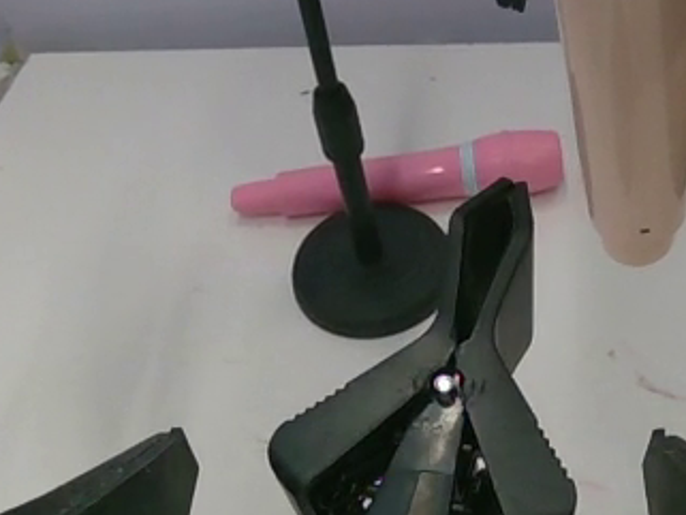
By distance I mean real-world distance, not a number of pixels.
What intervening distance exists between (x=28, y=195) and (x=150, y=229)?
0.389 feet

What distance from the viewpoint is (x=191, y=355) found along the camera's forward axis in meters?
0.56

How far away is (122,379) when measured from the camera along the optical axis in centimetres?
55.4

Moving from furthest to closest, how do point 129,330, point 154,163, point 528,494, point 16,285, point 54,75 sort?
point 54,75
point 154,163
point 16,285
point 129,330
point 528,494

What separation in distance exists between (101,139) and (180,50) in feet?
0.41

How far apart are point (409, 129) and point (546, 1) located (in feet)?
0.59

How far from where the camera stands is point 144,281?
611 millimetres

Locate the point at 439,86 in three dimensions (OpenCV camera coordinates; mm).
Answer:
(80, -138, 698)

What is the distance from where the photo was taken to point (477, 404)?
0.14m

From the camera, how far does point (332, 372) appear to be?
52.6 centimetres

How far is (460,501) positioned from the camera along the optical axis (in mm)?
131

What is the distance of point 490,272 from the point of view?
15.6 cm

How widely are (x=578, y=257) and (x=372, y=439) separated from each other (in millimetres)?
441

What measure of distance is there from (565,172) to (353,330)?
0.663 ft

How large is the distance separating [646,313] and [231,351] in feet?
0.88

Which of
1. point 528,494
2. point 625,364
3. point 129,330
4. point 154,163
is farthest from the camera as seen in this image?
point 154,163

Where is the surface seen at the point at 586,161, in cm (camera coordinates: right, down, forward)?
(6.6, -2.6, 22.6)

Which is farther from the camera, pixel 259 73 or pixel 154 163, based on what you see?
pixel 259 73

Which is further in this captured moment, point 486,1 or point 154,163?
point 486,1

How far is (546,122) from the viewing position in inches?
25.42

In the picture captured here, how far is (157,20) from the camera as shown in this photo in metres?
0.82

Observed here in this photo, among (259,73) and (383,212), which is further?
(259,73)

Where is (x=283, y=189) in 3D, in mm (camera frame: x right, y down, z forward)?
(-41, -47, 611)
